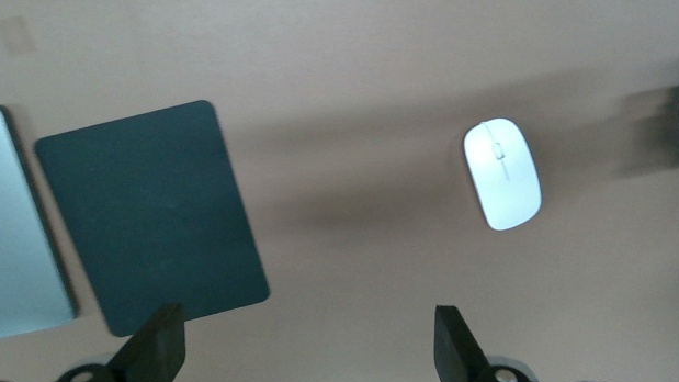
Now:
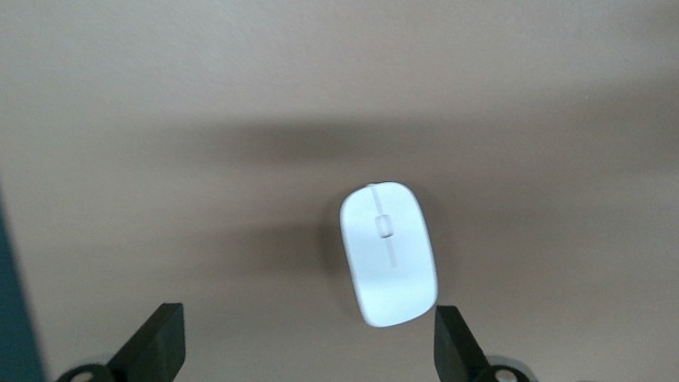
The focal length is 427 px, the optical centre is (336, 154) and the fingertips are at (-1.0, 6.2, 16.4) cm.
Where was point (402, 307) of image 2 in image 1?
[516, 213]
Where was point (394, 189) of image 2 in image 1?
[501, 123]
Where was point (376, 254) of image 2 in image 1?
[494, 172]
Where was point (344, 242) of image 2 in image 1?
[469, 166]
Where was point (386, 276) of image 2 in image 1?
[503, 188]
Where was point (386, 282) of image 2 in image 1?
[503, 194]
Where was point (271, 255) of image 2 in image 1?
[408, 188]
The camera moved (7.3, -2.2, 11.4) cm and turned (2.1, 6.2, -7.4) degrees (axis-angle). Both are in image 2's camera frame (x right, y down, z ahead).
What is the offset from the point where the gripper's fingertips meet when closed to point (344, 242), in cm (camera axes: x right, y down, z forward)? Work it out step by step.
In image 1: (469, 166)
Lens distortion: small
Without the rotation = (469, 166) rotated by (-2.1, -6.2, 7.4) degrees = (417, 195)
Shift in x = 417 - 344 = 73 px
Pixels from centre = 417 - 336 = 81 px
Depth = (focal length * move right - pixels from centre * move ahead) / shift = (427 * 7.3 - 81 * 11.4) / 73 = (3117.1 - 923.4) / 73 = 2193.7 / 73 = 30.1 cm
Right of the camera = (x - centre x) * depth / focal length = (344 - 336) * 30.1 / 427 = 0.6 cm
Down from the camera = (y - centre y) * depth / focal length = (242 - 154) * 30.1 / 427 = 6.2 cm
From the fingertips = (right, down, depth) - fingertips = (0.6, 6.2, 30.1) - (-1.0, 6.2, 16.4) = (1.6, 0.0, 13.7) cm
Between the fingers? no
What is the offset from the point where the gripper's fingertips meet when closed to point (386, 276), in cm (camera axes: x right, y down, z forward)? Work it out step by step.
In image 1: (503, 188)
Lens distortion: small
Without the rotation = (503, 188) rotated by (-2.1, -6.2, 7.4) degrees = (446, 220)
Shift in x = 446 - 386 = 60 px
Pixels from centre = 446 - 336 = 110 px
Depth = (focal length * move right - pixels from centre * move ahead) / shift = (427 * 7.3 - 110 * 11.4) / 60 = (3117.1 - 1254) / 60 = 1863.1 / 60 = 31.1 cm
Right of the camera = (x - centre x) * depth / focal length = (386 - 336) * 31.1 / 427 = 3.6 cm
Down from the camera = (y - centre y) * depth / focal length = (276 - 154) * 31.1 / 427 = 8.9 cm
From the fingertips = (right, down, depth) - fingertips = (3.6, 8.9, 31.1) - (-1.0, 6.2, 16.4) = (4.6, 2.7, 14.7) cm
Between the fingers? no
